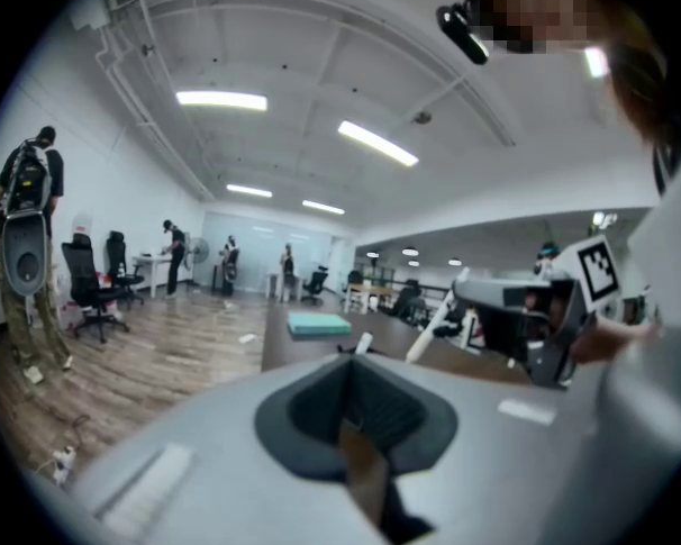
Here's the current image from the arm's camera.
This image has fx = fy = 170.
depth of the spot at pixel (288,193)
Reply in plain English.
It's roughly 5.3m from the lens.

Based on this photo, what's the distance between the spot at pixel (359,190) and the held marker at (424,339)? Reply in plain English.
I'd say 5.5m.

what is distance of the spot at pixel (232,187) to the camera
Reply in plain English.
3.8m or so.

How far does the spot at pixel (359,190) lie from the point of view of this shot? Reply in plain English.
Estimated at 5.0m.

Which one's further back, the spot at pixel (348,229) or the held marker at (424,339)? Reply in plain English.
the spot at pixel (348,229)

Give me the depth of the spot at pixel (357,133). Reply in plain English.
The camera is 1.8m from the spot at pixel (357,133).

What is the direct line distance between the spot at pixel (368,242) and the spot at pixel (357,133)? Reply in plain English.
About 3.7m apart.

